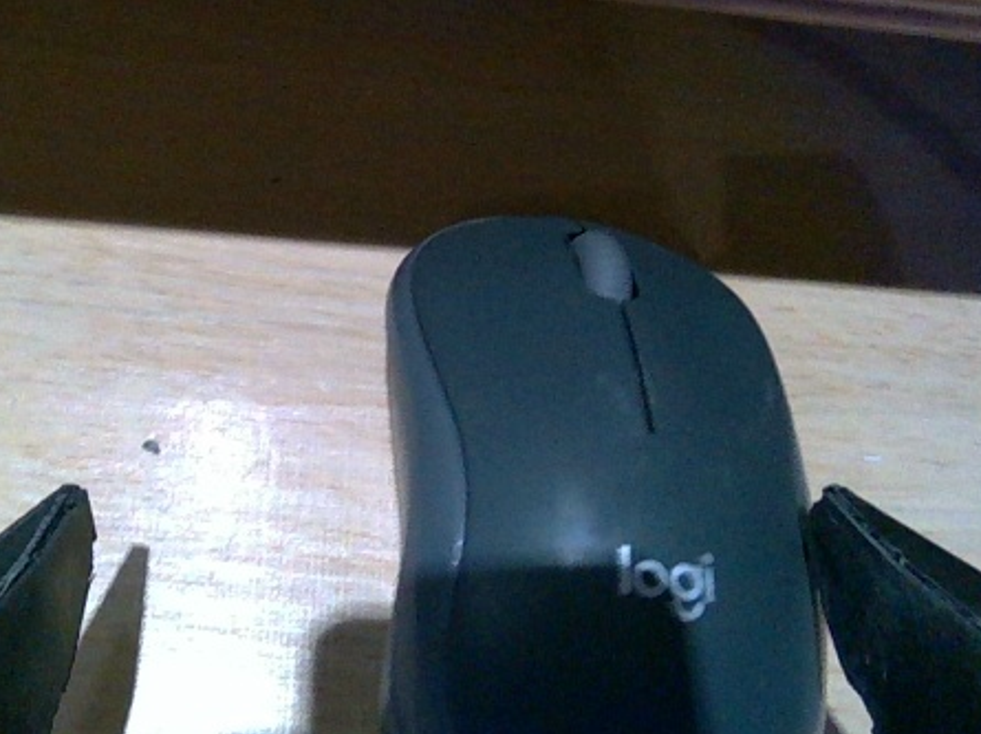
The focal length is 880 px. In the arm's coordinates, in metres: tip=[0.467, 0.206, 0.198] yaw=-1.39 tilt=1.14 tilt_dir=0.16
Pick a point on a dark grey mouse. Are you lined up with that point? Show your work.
Dark grey mouse: at (600, 514)
Going straight down, the gripper lands at: (436, 531)
Gap right in the image ~ 0.018 m
Gap up in the image ~ 0.001 m
Image right, in the arm's axes = (cos(yaw), sin(yaw)) = (cos(-1.39), sin(-1.39)) = (0.180, -0.984)
Image up, in the arm's axes = (-sin(yaw), cos(yaw)) = (0.984, 0.180)
Move = gap right * image right + gap up * image up = 0.018 * (0.180, -0.984) + 0.001 * (0.984, 0.180) = (0.004, -0.018) m
Target = tip + move = (0.467, 0.206) + (0.004, -0.018) = (0.471, 0.188) m
Length of the move = sqrt(0.004**2 + (-0.018)**2) = 0.018 m
Lined up (within 0.02 m)? 0.018 < 0.02, so yes
